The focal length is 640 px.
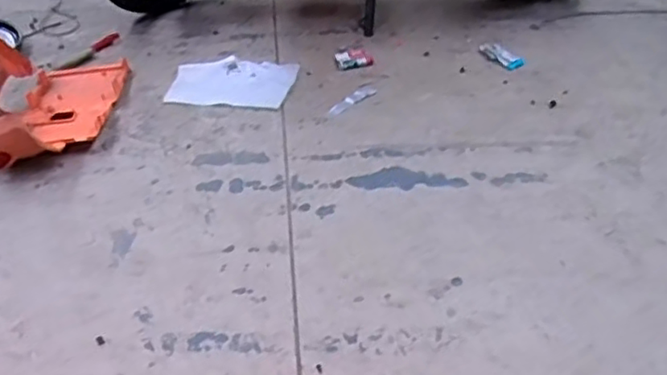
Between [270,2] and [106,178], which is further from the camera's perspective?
[270,2]

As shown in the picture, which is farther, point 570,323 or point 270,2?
point 270,2

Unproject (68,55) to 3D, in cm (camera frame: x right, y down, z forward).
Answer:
(-84.7, -42.3, 205.8)

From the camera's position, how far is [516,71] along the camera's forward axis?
178.5 centimetres

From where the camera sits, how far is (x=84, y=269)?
4.093 feet

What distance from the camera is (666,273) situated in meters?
1.193

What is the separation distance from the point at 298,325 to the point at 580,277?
52.3cm

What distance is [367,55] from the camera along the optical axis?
1857mm

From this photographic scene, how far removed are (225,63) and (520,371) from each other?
4.082ft

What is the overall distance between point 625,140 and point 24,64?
1.590m

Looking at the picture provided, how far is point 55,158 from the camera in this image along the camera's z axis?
155.8 cm

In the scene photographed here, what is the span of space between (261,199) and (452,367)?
56.1 centimetres

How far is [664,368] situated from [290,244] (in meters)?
0.679

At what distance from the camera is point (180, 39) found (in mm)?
2071

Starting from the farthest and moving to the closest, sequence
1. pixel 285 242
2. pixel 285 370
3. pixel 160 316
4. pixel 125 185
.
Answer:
1. pixel 125 185
2. pixel 285 242
3. pixel 160 316
4. pixel 285 370

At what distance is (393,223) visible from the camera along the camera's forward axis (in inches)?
50.47

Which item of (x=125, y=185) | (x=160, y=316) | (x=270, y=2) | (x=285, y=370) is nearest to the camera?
(x=285, y=370)

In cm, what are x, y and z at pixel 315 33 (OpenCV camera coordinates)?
(-5.6, -48.1, 202.0)

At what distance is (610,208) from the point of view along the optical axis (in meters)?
1.331

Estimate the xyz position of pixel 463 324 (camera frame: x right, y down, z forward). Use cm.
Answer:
(21.9, 23.2, 108.6)

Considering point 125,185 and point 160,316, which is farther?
point 125,185

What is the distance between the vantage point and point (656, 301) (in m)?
1.147

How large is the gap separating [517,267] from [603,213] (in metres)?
0.277
